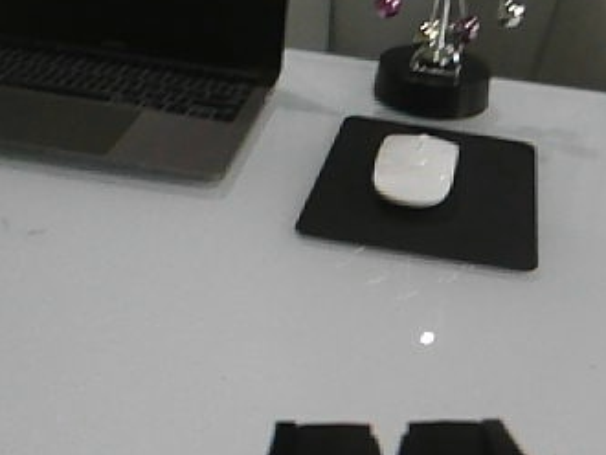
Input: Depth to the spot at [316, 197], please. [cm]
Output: 63.7cm
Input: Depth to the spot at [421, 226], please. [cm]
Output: 60.6cm
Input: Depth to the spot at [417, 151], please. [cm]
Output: 65.4cm
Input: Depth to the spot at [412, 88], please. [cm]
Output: 76.9cm
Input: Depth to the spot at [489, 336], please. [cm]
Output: 50.6cm
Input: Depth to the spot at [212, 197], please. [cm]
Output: 63.8cm
